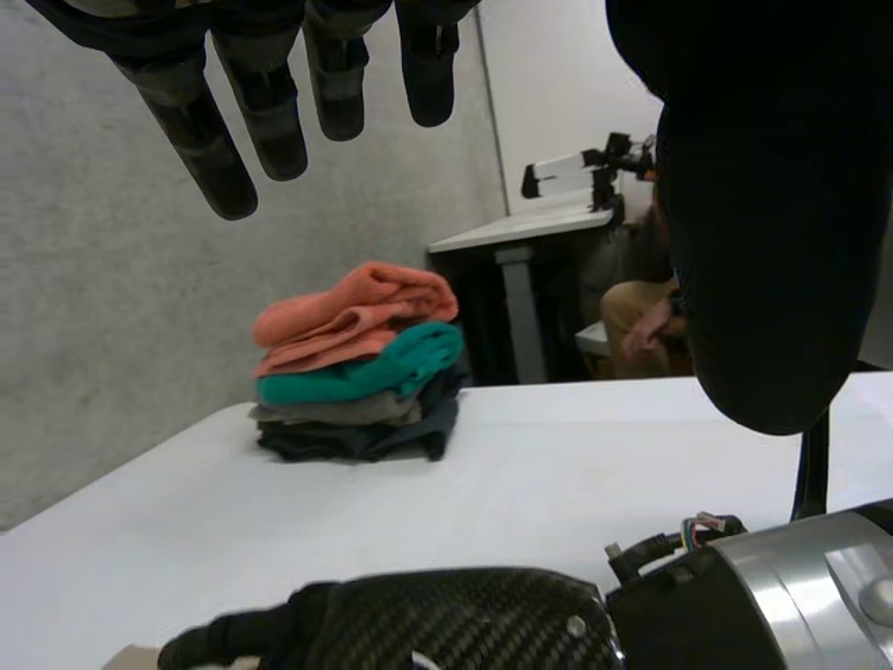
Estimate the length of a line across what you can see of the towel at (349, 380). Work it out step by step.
Actual span ≈ 23.4 cm
Edges: (280, 404), (463, 343)
Span in pixels = sqrt((463 - 280)^2 + (404 - 343)^2) = 193 px
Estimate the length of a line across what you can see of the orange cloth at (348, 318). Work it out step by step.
Actual span ≈ 22.9 cm
Edges: (265, 356), (441, 277)
Span in pixels = sqrt((441 - 265)^2 + (356 - 277)^2) = 193 px
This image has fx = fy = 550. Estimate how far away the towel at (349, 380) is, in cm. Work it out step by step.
Depth = focal length * actual span / span in pixels = 550 * 23.4 / 193 = 66.7 cm
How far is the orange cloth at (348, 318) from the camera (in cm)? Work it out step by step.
Depth = focal length * actual span / span in pixels = 550 * 22.9 / 193 = 65.3 cm
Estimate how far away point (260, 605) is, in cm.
40.7
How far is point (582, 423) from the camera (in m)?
0.602
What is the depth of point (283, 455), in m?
0.657
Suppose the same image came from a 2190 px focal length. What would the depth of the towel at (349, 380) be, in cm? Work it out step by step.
Depth = focal length * actual span / span in pixels = 2190 * 23.4 / 193 = 265.5 cm
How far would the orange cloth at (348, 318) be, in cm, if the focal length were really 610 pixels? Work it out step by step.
Depth = focal length * actual span / span in pixels = 610 * 22.9 / 193 = 72.4 cm
